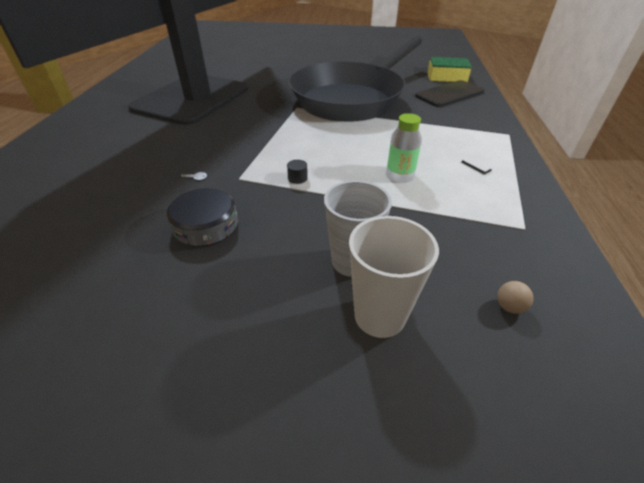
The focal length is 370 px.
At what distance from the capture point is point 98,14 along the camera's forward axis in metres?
0.573

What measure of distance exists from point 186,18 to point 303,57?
39.1cm

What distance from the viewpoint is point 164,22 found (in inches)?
26.94

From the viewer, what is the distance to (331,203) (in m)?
0.407

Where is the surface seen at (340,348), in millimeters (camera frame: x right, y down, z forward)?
(18, 105, 364)

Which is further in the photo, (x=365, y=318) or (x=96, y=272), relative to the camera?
(x=96, y=272)

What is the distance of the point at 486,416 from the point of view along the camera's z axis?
1.041 feet

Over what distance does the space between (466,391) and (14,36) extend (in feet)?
2.243

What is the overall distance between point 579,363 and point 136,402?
1.344ft

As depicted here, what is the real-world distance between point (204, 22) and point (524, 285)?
136.5 cm

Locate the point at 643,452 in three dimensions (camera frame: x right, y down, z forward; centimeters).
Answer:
(25.8, 16.9, 29.8)

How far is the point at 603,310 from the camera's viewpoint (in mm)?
400

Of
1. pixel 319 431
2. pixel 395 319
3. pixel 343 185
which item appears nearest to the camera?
pixel 319 431

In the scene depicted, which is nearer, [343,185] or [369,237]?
[369,237]

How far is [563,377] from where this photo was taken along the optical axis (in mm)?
343

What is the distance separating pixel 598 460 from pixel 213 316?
359 mm

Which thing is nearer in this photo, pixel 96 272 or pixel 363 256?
pixel 363 256

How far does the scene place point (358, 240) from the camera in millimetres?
344

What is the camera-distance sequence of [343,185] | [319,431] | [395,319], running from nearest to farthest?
[319,431], [395,319], [343,185]

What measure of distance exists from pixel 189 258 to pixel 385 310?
0.828ft

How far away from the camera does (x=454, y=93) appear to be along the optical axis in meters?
0.815

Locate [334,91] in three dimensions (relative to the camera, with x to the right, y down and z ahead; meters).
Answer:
(0.028, -0.334, 0.826)

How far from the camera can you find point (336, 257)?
42.1 centimetres
